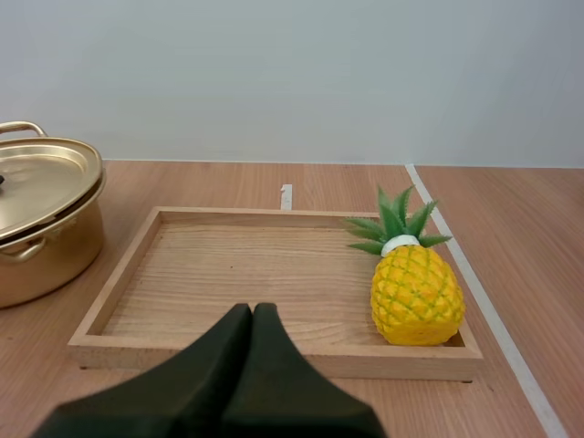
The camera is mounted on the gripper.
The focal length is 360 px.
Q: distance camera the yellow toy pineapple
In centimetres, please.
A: 20.9 cm
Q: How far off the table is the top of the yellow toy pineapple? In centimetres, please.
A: 6.8 cm
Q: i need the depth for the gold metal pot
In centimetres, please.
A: 25.0 cm
